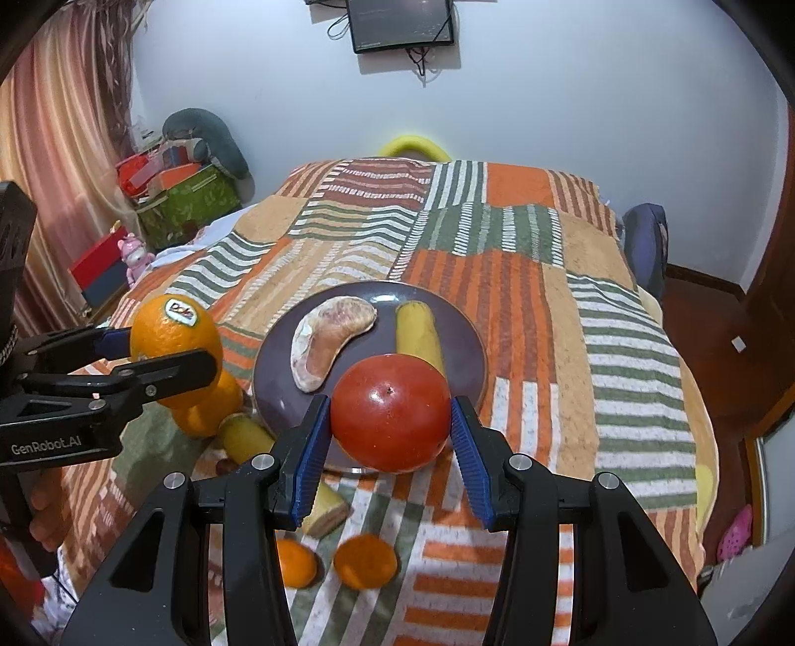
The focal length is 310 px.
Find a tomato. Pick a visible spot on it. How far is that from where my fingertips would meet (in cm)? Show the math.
Where the fingertips would meet: at (391, 414), depth ≈ 12.9 cm
Tomato: at (391, 413), depth ≈ 10.1 cm
Forward = object depth − fingertip depth = 10.1 − 12.9 = -2.8 cm
Right of the fingertips ≈ 0.0 cm
Down from the fingertips ≈ -0.8 cm
Straight-line distance = √(forward² + right² + down²) = √((-2.8)² + 0.0² + (-0.8)²) = 2.9 cm
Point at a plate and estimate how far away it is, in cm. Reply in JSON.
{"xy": [466, 338], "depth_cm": 26.0}
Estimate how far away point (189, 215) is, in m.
1.200
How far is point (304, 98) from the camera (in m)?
1.065
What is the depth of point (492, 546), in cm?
15.4
